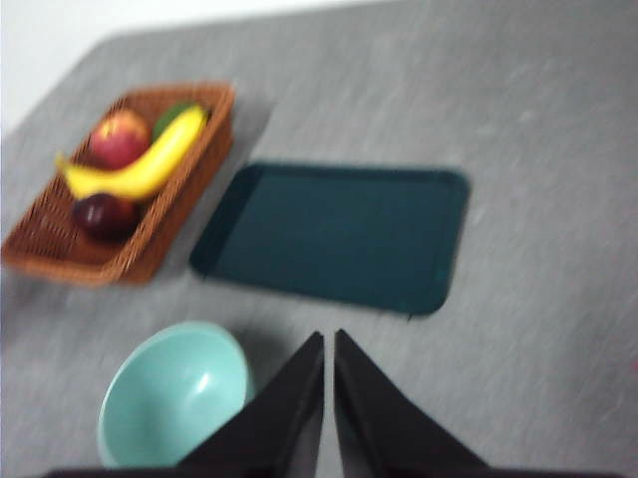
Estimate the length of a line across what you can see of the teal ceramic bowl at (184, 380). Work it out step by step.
Real size ≈ 12.7 cm
Edge pixels: (100, 451), (235, 340)
Apparent size = √((235 - 100)² + (451 - 340)²) = 175 px
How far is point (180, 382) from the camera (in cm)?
38.7
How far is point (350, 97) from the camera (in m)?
0.561
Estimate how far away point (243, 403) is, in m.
0.330
